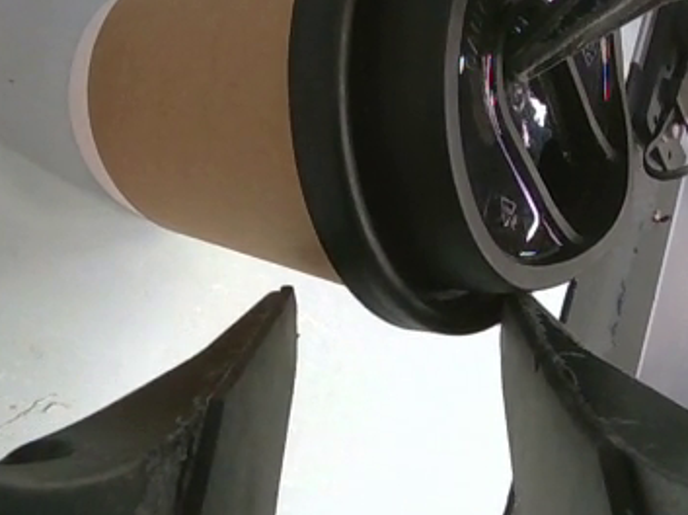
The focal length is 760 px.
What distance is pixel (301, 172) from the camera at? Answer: 0.118 m
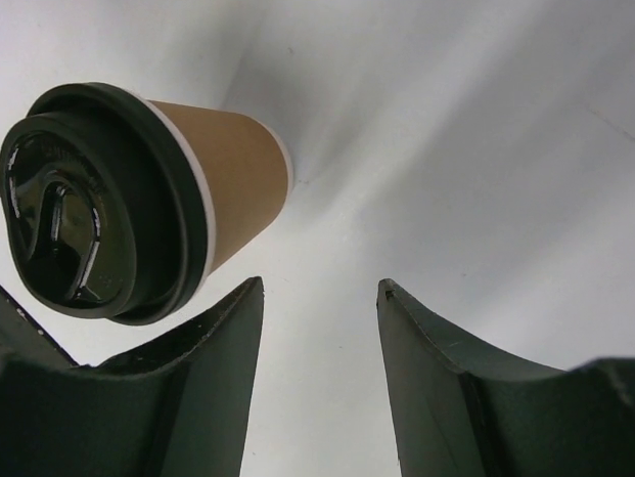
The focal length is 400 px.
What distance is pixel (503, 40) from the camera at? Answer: 0.164 m
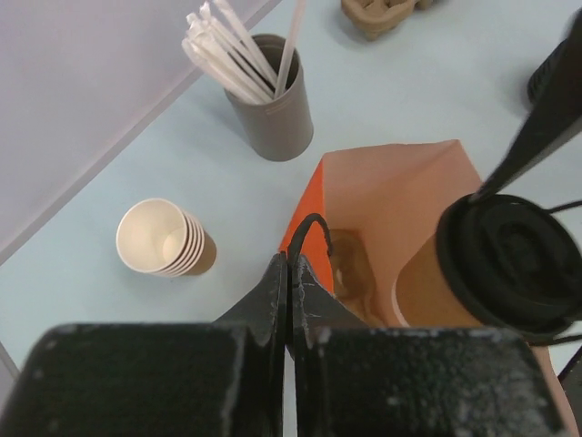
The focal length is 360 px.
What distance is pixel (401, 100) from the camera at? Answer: 0.569 m
